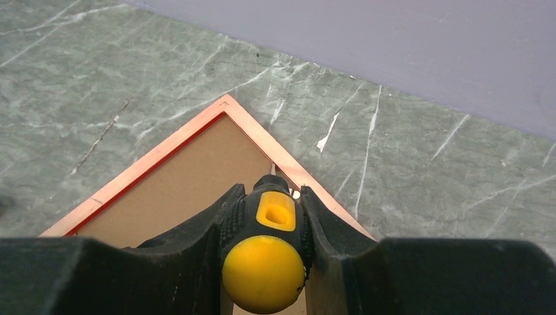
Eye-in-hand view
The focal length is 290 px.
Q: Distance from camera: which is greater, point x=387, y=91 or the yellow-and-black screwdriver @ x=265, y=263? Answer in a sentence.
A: Between the yellow-and-black screwdriver @ x=265, y=263 and point x=387, y=91, the one that lies farther from the camera is point x=387, y=91.
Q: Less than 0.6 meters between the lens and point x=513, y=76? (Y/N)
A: Y
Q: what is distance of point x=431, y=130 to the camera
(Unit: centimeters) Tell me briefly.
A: The depth of point x=431, y=130 is 28.5 centimeters.
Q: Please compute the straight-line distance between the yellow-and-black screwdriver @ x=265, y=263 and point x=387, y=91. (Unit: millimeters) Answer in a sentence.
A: The yellow-and-black screwdriver @ x=265, y=263 and point x=387, y=91 sit about 270 millimeters from each other.
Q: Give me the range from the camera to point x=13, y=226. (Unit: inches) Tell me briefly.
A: Point x=13, y=226 appears at a camera distance of 10.8 inches.
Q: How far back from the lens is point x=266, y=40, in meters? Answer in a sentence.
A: Seen from the camera, point x=266, y=40 lies at a depth of 0.332 meters.
